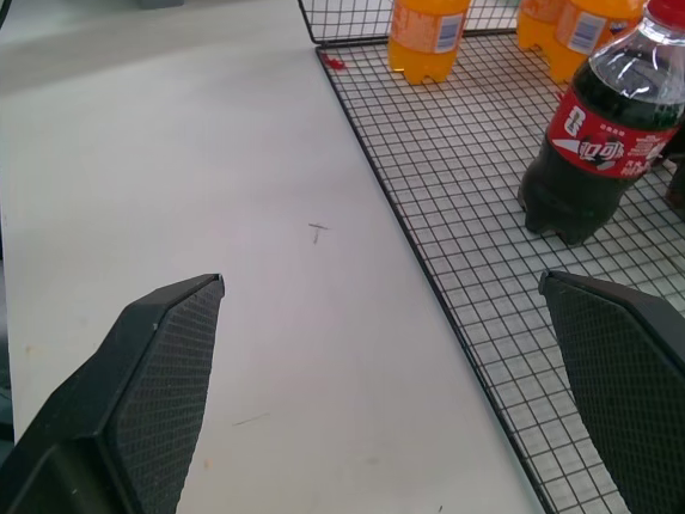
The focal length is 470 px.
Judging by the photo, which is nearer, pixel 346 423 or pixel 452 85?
pixel 346 423

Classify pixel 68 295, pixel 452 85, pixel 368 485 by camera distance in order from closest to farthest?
pixel 368 485
pixel 68 295
pixel 452 85

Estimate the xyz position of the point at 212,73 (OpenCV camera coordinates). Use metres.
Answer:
(-0.115, -0.162, 0.412)

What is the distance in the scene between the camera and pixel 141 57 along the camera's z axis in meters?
0.42

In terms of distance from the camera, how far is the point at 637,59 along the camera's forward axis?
0.23 meters

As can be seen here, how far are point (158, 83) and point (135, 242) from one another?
0.18 m

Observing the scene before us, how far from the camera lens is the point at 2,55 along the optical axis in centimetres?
40.5

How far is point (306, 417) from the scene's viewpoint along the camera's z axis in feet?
0.77

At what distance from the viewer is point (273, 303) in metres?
0.27

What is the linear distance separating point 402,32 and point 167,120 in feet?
0.68

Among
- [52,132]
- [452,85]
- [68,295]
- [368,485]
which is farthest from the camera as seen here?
[452,85]

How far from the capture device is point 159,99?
1.256ft

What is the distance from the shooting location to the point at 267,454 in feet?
0.73

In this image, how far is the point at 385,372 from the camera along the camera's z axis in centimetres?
25.2

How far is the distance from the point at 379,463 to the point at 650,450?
0.17 metres

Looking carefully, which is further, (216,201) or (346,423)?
(216,201)

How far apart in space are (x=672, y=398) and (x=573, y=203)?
255 mm

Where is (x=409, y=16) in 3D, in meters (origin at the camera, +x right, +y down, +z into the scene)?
(0.055, -0.197, 0.381)

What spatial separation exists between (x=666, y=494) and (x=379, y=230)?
0.26 meters

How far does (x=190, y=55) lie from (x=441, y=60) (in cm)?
22.6

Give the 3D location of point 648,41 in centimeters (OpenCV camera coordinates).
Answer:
(15.2, -10.7, 23.1)

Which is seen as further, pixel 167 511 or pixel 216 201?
pixel 216 201

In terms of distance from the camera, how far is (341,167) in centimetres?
34.9
